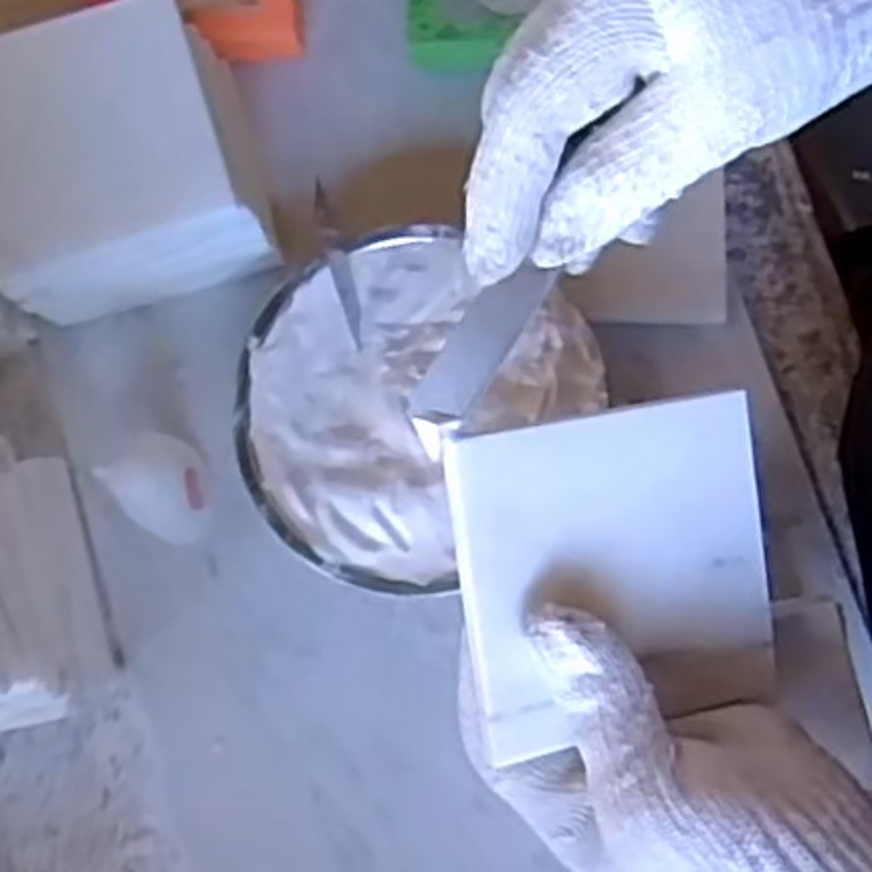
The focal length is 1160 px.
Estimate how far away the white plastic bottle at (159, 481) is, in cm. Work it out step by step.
Endpoints: (129, 444), (204, 534)
Actual size ≈ 4.9 cm
Size in pixels = √((204 - 129)² + (534 - 444)²) = 117 px
Distance from the camera = focal length · actual size / size in pixels = 1160 · 4.9 / 117 = 48.6 cm
